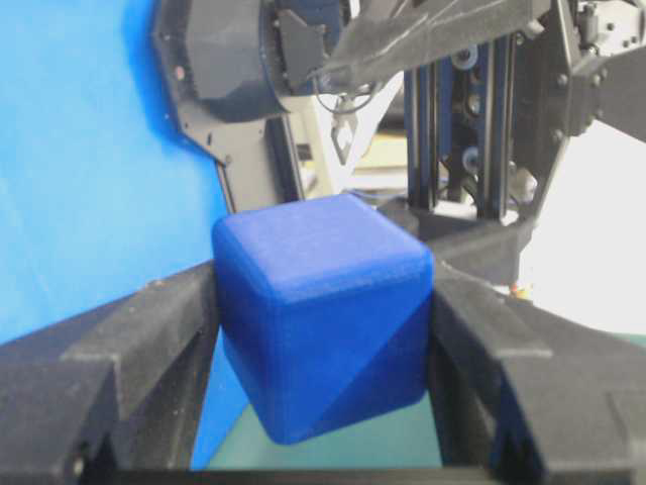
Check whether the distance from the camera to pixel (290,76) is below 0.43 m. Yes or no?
No.
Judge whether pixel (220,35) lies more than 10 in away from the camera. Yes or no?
Yes.
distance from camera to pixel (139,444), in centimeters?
Around 11.5 cm.
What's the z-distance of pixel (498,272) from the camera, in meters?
The depth is 0.273 m.
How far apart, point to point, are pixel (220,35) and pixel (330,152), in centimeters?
I'd say 46.2 cm.
